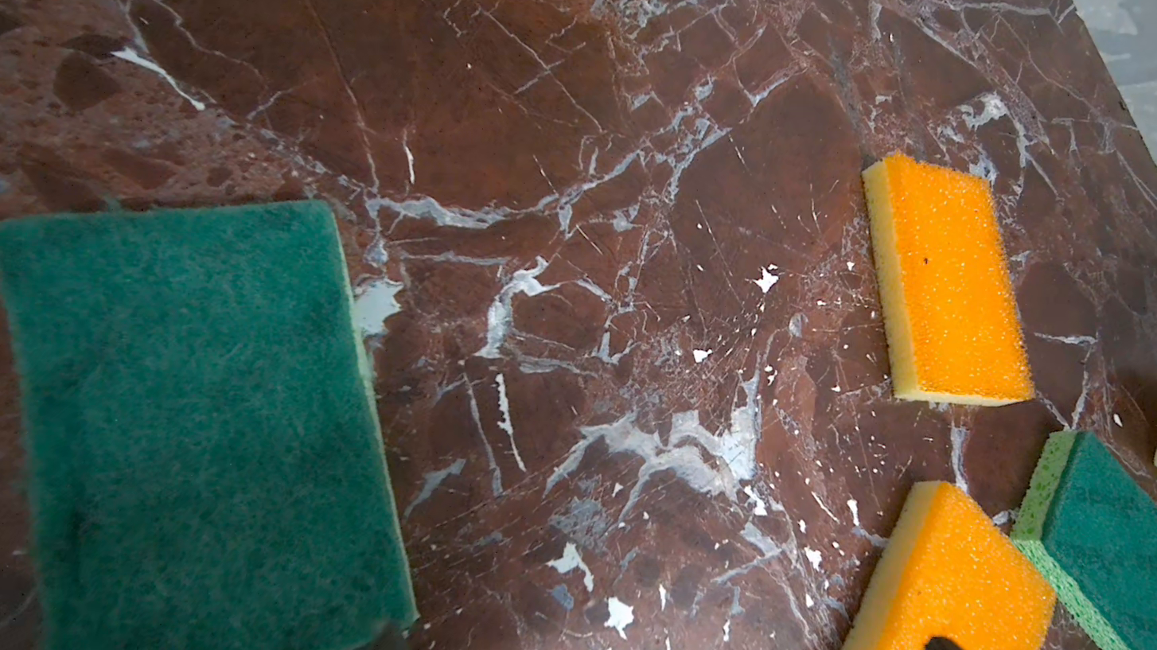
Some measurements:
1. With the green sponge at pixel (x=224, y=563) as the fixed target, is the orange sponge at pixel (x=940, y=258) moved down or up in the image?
Down
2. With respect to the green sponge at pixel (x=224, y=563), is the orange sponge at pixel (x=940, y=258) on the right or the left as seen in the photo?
Right
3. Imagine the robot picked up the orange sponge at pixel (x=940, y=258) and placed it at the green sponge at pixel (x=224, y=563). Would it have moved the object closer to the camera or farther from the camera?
Closer
